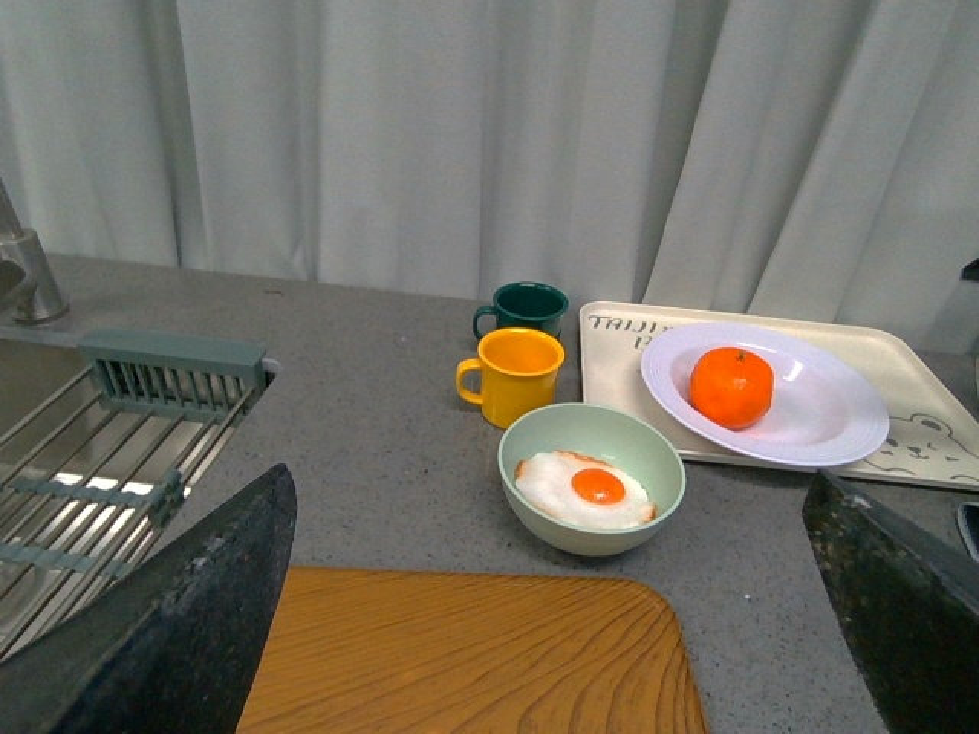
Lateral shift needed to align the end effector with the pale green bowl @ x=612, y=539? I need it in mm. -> right: 69
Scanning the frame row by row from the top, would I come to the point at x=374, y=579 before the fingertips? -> Nope.
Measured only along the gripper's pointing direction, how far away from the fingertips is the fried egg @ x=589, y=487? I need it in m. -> 0.274
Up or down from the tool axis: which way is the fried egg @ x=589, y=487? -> down
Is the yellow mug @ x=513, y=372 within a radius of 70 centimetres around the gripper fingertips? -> Yep.
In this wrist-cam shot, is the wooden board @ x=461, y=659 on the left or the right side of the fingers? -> left
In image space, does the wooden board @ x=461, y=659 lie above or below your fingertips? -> Below.
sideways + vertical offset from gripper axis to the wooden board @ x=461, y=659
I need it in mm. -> left: 26; down: 247
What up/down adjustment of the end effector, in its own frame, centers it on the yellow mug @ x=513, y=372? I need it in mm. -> down: 185
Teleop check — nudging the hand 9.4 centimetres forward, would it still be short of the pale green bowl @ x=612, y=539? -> Yep.
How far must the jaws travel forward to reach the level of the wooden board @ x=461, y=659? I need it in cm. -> 14.1
